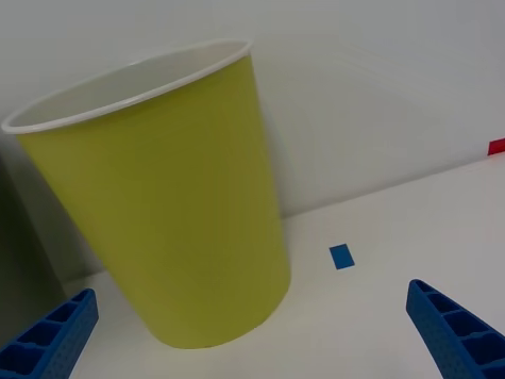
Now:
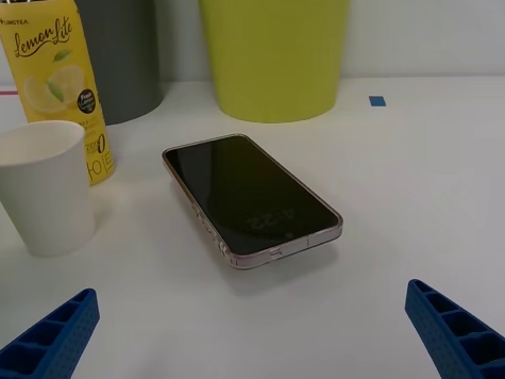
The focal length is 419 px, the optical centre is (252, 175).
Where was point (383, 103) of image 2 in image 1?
[350, 260]
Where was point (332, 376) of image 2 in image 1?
out of view
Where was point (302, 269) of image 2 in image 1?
out of view
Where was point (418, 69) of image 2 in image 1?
[375, 182]
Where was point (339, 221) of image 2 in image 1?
out of view
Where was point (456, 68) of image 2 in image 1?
[418, 169]
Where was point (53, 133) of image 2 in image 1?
out of view
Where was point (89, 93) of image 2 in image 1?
out of view
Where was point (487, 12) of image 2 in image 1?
[434, 103]
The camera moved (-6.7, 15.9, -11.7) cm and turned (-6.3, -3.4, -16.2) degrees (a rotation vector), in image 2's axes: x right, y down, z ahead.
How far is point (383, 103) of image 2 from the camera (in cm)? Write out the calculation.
In image 1: (350, 260)
Lens distortion: small
Without the rotation = (350, 260) rotated by (6.3, 3.4, 16.2) degrees = (353, 241)
Disparity in y = 241 - 103 = 138 px
Pixels from centre = 241 - 175 = 66 px
Depth = (focal length * move down - pixels from centre * move ahead) / disparity = (419 * 15.9 - 66 * (-11.7)) / 138 = (6662.1 - (-772.2)) / 138 = 7434.3 / 138 = 53.9 cm
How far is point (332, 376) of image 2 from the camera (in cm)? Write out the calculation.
In image 1: out of view, so can't triangulate
Depth by eye ≈ 21.2 cm
